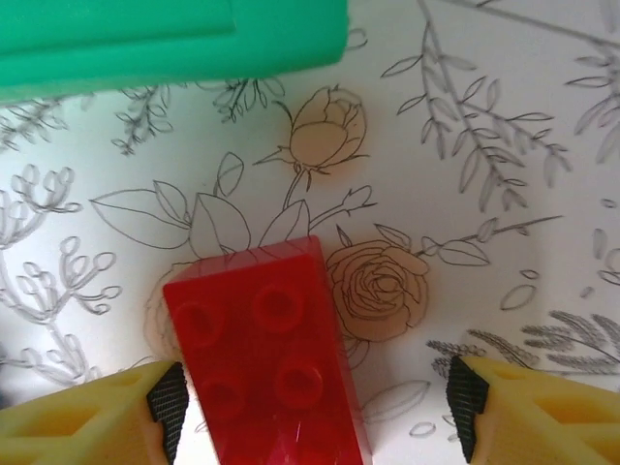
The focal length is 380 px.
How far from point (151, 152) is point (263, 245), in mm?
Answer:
35 millimetres
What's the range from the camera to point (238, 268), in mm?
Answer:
74 millimetres
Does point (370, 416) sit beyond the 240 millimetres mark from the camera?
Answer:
no
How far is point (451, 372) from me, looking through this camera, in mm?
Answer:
92 millimetres
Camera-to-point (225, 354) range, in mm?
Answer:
77 millimetres
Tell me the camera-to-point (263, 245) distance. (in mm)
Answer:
92 millimetres
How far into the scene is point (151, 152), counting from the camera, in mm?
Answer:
90 millimetres
